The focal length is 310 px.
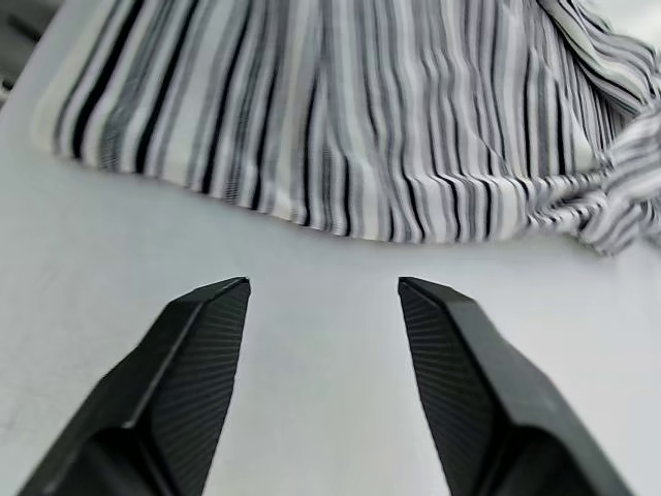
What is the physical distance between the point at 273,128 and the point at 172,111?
0.046 metres

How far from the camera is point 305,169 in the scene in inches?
6.48

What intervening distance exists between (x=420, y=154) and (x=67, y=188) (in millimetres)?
179

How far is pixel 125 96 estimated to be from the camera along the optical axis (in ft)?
0.451

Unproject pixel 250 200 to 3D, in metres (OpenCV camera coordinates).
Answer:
(-0.038, -0.032, 0.152)

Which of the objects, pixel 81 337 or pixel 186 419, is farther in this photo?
pixel 81 337

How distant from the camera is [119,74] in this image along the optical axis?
13.8 centimetres

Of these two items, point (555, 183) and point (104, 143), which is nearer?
point (104, 143)

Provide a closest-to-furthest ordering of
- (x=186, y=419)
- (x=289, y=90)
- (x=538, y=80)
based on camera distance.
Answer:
(x=186, y=419)
(x=289, y=90)
(x=538, y=80)

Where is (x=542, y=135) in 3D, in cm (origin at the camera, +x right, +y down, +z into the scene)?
(15.7, -9.6, 23.0)

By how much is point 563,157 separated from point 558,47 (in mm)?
109

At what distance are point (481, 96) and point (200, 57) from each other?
0.184m

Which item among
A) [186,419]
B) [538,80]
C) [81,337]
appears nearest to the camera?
[186,419]

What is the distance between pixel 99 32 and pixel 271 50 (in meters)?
0.077

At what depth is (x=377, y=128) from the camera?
182mm

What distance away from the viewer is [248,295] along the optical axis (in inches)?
3.89

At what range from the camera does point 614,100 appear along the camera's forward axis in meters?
0.271

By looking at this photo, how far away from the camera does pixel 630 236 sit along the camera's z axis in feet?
0.755

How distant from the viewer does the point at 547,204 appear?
21.6cm

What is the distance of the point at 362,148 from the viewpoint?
176mm

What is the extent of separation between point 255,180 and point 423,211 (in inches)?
3.77

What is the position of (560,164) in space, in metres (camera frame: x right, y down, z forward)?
(0.170, -0.075, 0.230)

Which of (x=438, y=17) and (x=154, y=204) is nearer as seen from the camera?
(x=154, y=204)
